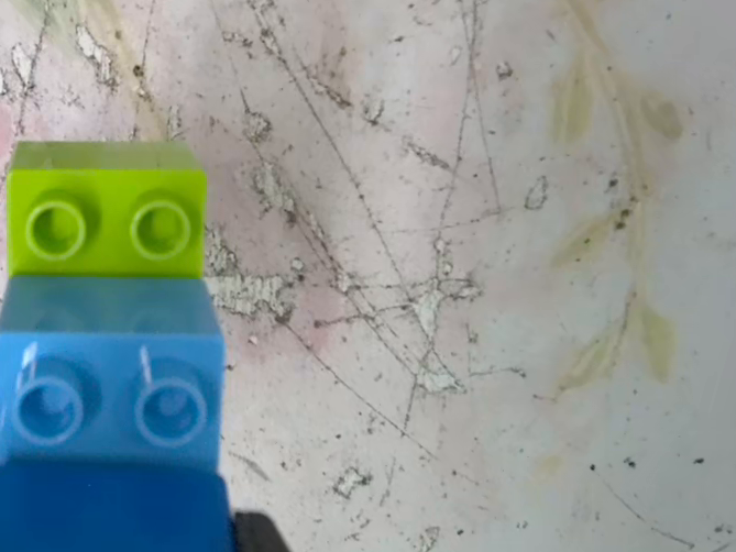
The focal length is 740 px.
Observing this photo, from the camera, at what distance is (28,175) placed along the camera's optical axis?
4.10 inches

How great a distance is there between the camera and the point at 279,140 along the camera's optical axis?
23.8 centimetres

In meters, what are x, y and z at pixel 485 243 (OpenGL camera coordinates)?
(0.034, 0.012, -0.277)

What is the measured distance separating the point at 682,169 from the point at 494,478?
117 millimetres

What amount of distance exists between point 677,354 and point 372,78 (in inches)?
5.77

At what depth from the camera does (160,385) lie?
95 millimetres

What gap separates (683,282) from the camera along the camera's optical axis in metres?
0.309

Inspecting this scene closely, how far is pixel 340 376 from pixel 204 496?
0.580 feet

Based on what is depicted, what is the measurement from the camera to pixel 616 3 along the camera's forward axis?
26.4 cm

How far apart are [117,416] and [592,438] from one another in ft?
0.807

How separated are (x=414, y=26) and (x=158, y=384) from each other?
0.174 m

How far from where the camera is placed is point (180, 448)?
10.1 cm

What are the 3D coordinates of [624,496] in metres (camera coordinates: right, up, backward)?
(0.082, -0.070, -0.333)

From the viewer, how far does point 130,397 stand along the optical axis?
98mm

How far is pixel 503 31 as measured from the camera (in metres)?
0.253

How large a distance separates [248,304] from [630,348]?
13.5 cm

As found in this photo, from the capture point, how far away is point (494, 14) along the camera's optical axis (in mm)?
250

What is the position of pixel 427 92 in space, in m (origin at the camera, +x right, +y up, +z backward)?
(0.017, 0.055, -0.251)
